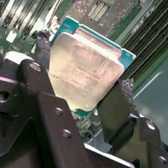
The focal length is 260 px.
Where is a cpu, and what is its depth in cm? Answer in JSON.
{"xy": [85, 66], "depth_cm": 14.2}
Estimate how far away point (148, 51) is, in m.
0.264
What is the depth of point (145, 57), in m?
0.269
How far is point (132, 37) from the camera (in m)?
0.256
